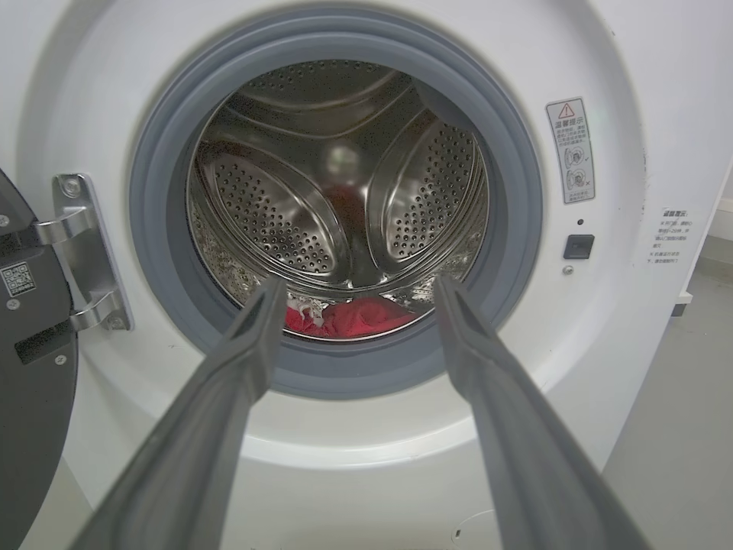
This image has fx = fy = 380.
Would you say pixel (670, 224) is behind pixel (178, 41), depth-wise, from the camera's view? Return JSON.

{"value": true}

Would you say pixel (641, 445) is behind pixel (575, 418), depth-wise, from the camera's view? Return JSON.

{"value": true}

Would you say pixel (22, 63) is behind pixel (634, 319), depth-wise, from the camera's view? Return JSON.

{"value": false}

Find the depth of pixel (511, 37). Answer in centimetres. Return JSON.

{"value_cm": 25}

